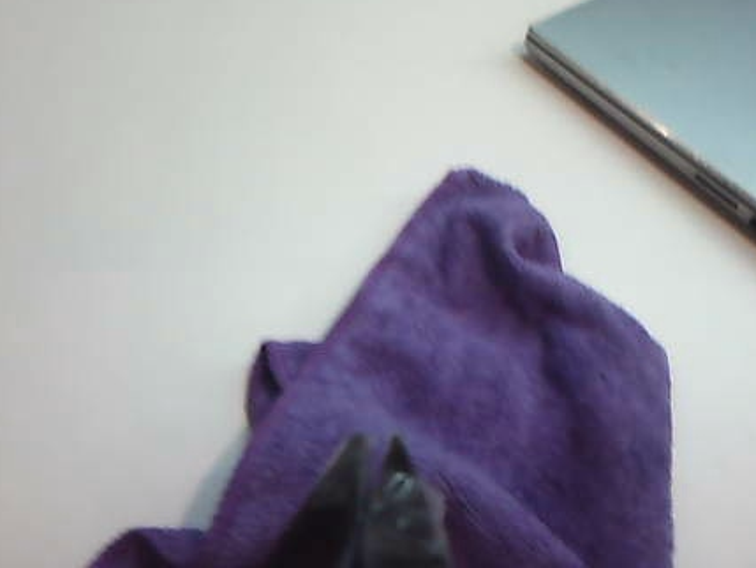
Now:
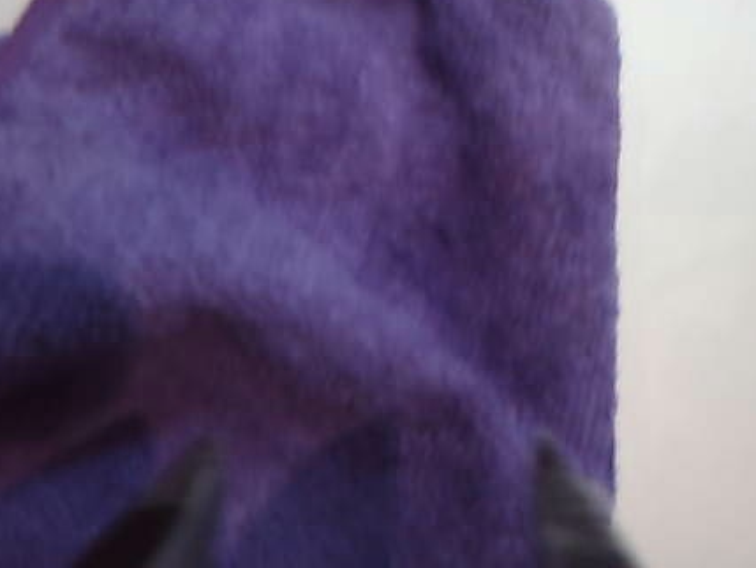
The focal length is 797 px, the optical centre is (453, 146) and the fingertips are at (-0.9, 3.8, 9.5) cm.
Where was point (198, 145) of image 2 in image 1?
[413, 414]
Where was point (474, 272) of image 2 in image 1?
[579, 511]
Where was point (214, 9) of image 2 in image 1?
[426, 334]
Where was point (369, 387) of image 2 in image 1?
[520, 557]
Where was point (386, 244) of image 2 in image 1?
[522, 489]
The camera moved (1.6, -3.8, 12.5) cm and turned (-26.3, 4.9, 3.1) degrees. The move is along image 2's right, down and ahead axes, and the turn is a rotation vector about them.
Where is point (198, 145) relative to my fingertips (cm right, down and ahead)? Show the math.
Match in image 1: (413, 414)
Lens distortion: small
Without the rotation = (413, 414) rotated by (26.3, -4.9, -3.1) degrees = (351, 42)
Shift in x = 351 - 198 = 153 px
Pixels from centre = 351 - 453 = -102 px
Depth = (focal length * move right - pixels from centre * move ahead) / shift = (797 * 1.6 - (-102) * 12.5) / 153 = (1275.2 - (-1275)) / 153 = 2550.2 / 153 = 16.7 cm
Right of the camera = (x - centre x) * depth / focal length = (198 - 453) * 16.7 / 797 = -5.3 cm
Down from the camera = (y - centre y) * depth / focal length = (145 - 146) * 16.7 / 797 = 0.0 cm
Offset = (right, down, depth) - fingertips = (-5.3, 0.0, 16.7) - (-0.9, 3.8, 9.5) = (-4.4, -3.8, 7.2) cm
Between the fingers? no
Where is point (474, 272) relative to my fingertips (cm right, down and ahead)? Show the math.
Match in image 1: (579, 511)
Lens distortion: small
Without the rotation = (579, 511) rotated by (26.3, -4.9, -3.1) degrees = (509, 116)
Shift in y = 116 - 272 = -156 px
Pixels from centre = 116 - 146 = -30 px
Depth = (focal length * move down - pixels from centre * move ahead) / shift = (797 * (-3.8) - (-30) * 12.5) / (-156) = (-3028.6 - (-375)) / (-156) = -2653.6 / (-156) = 17.0 cm
Right of the camera = (x - centre x) * depth / focal length = (474 - 453) * 17.0 / 797 = 0.4 cm
Down from the camera = (y - centre y) * depth / focal length = (272 - 146) * 17.0 / 797 = 2.7 cm
Offset = (right, down, depth) - fingertips = (0.4, 2.7, 17.0) - (-0.9, 3.8, 9.5) = (1.3, -1.1, 7.5) cm
Between the fingers? no
